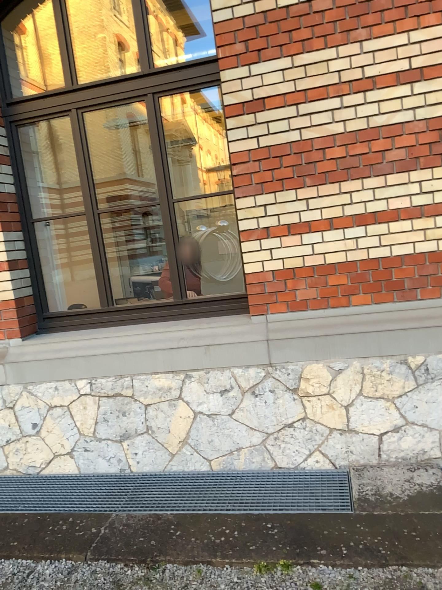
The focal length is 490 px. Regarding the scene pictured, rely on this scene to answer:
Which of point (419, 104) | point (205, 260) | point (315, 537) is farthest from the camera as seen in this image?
point (205, 260)

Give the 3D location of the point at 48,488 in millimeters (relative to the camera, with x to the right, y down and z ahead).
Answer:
(-1135, 1322, 3221)

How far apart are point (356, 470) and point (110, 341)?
1.82 metres

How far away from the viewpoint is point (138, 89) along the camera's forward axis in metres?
3.40

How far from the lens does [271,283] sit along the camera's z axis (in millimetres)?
3170

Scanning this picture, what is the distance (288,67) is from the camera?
297 cm

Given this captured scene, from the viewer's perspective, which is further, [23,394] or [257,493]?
[23,394]

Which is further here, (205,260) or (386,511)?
(205,260)

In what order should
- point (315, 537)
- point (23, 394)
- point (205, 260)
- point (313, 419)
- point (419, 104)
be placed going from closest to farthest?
point (315, 537) < point (419, 104) < point (313, 419) < point (23, 394) < point (205, 260)

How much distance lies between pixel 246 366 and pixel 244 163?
4.26 feet

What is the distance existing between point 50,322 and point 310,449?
217 centimetres

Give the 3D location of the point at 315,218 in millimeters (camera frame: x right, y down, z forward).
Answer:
(598, -435, 3049)

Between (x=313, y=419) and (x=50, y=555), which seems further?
(x=313, y=419)

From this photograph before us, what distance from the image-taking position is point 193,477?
124 inches

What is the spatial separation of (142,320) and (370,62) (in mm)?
2200

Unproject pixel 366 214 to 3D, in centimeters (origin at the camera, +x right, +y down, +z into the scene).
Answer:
(89, -45, 298)

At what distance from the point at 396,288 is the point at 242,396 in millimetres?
1192

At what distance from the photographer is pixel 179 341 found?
3.28m

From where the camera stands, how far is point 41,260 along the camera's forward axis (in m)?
3.85

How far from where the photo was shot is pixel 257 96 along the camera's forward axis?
9.91ft

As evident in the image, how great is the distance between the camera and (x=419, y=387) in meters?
2.95

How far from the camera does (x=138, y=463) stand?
337 cm

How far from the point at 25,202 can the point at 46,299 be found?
791mm
